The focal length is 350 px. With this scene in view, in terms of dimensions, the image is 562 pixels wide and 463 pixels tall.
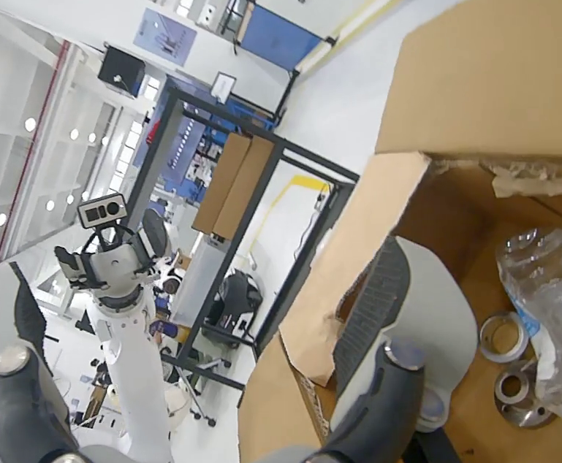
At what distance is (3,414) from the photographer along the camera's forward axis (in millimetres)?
60

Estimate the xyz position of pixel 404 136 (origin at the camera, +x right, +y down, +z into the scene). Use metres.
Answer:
(0.106, -0.080, 0.337)

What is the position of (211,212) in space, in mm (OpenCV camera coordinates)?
(-222, -38, 1055)

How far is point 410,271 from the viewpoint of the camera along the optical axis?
0.091m

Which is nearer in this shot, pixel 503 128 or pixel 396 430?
pixel 396 430

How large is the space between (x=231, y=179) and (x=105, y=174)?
538.0 cm

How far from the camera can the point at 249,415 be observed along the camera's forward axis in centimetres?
40.4

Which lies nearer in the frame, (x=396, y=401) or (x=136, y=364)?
(x=396, y=401)

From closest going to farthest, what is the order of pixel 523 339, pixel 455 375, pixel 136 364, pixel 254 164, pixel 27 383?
pixel 27 383 → pixel 455 375 → pixel 523 339 → pixel 136 364 → pixel 254 164

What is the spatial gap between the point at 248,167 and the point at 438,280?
98.5 cm

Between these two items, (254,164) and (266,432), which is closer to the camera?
(266,432)

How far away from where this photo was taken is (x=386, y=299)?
0.092 meters

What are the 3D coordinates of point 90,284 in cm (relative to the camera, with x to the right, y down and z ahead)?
(-22.7, 6.9, 38.2)

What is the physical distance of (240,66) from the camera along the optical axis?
3.583m

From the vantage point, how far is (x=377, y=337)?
86 mm

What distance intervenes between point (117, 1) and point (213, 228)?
3.245 metres

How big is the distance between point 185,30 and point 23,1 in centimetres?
154.8

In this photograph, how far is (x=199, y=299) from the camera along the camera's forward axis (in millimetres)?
1105

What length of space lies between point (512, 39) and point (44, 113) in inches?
220.03

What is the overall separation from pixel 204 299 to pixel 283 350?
2.483 ft

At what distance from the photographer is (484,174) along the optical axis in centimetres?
27.1

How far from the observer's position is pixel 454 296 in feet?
0.297

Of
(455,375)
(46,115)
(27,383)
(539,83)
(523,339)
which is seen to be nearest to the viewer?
(27,383)
